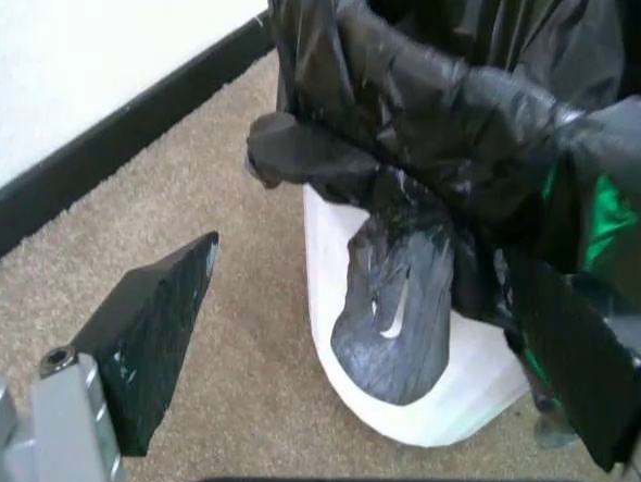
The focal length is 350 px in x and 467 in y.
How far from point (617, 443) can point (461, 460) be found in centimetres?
27.0

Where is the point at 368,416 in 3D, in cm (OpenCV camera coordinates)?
(4.1, 11.1, 29.6)

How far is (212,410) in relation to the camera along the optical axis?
317 millimetres

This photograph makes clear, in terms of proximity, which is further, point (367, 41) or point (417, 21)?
point (417, 21)

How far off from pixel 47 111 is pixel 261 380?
0.306 m

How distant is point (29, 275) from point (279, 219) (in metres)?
0.266

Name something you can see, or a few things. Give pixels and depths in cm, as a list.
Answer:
- carpet (241, 343): 35.1 cm
- garbage bag (457, 125): 10.2 cm
- white bin (424, 420): 26.0 cm

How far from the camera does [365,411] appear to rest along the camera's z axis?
0.968 ft

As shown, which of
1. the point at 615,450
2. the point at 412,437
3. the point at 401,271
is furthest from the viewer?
the point at 412,437

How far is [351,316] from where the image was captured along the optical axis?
0.146 metres

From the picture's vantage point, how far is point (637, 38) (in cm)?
23.2

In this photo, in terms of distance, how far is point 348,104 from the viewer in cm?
12.2

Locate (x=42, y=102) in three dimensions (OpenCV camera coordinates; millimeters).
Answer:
(-284, -106, 364)

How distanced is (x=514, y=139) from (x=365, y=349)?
0.253 feet

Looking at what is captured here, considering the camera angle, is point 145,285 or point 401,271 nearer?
point 145,285

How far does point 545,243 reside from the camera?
0.104 meters

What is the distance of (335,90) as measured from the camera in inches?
4.82

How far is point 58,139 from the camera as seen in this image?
38.9 centimetres
